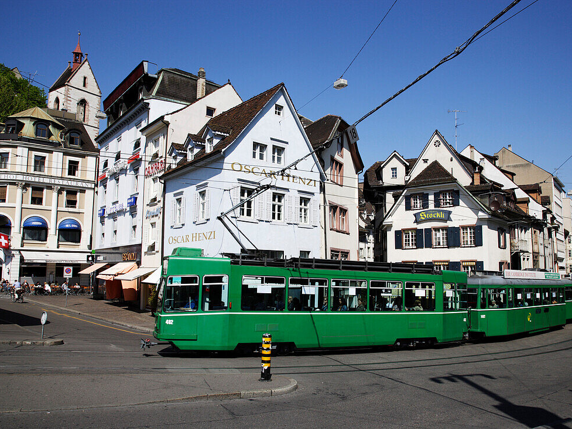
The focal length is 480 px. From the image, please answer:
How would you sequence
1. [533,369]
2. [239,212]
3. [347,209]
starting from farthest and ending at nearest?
[347,209], [239,212], [533,369]

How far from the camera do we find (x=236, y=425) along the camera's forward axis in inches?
286

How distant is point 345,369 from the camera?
511 inches

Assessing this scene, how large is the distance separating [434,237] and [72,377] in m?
36.6

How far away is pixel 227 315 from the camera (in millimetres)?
14089

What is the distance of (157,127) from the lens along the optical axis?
32923 mm

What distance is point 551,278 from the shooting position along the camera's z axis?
27.0 m

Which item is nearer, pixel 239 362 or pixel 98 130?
pixel 239 362

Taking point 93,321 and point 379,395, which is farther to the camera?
point 93,321

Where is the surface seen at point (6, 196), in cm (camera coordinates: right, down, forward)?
(-2970, -187, 5200)

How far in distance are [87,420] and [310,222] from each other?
22648 millimetres

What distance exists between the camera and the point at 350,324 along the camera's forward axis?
16189 millimetres

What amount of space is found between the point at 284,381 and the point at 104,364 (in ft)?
15.8

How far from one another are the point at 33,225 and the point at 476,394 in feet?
172

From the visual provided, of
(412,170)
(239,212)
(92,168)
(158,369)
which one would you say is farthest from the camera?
(92,168)

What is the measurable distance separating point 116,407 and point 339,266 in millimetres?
9581

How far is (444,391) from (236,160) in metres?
18.5

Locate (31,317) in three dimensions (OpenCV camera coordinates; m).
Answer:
(-13.11, 5.31, 25.19)

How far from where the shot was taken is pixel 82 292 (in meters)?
48.7

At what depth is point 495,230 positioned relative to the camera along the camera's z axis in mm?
40052

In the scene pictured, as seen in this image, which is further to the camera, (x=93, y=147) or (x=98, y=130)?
(x=98, y=130)

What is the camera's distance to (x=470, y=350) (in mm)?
18469

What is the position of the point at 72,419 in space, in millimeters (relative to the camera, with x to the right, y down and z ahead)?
(-3157, 3038, 7218)
